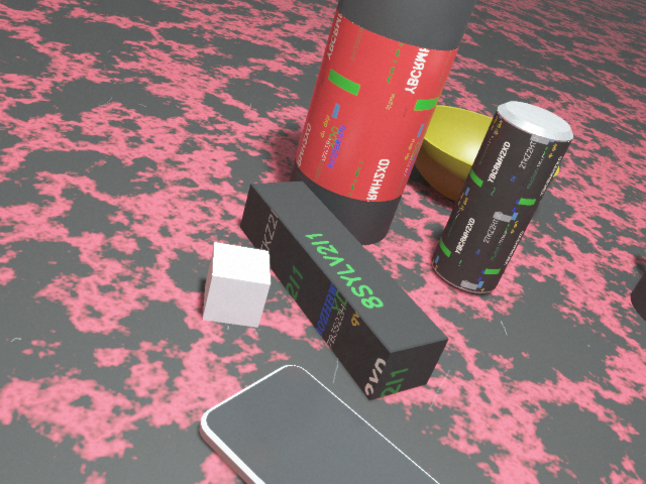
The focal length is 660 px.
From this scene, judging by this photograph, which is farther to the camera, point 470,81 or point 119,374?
point 470,81

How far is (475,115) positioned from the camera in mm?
674

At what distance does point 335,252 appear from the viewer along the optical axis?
413 millimetres

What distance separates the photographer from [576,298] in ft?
1.721

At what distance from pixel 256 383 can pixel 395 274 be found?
17.1cm

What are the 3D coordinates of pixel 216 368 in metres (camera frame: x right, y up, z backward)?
(-0.057, -0.068, -0.357)

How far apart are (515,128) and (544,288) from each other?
6.25 inches

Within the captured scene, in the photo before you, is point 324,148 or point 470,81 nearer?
point 324,148

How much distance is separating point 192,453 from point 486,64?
93.4cm

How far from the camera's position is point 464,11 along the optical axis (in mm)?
420

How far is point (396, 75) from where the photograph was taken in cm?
42.7

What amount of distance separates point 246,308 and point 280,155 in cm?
24.1

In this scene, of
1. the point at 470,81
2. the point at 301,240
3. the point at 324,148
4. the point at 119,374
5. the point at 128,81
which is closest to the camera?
the point at 119,374

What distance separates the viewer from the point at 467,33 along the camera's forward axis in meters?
1.249

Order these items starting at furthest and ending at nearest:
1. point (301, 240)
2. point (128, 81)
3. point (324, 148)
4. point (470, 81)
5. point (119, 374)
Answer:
point (470, 81)
point (128, 81)
point (324, 148)
point (301, 240)
point (119, 374)

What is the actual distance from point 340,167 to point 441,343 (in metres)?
0.155

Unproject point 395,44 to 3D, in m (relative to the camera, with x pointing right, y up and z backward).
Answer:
(0.046, 0.125, -0.417)

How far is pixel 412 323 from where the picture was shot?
1.224ft

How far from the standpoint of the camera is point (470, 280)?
0.478 m

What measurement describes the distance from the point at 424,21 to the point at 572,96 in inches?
29.38

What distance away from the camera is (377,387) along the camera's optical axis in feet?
1.188

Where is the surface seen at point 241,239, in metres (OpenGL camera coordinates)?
(-0.057, 0.002, -0.467)

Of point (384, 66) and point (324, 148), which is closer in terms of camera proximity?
point (384, 66)
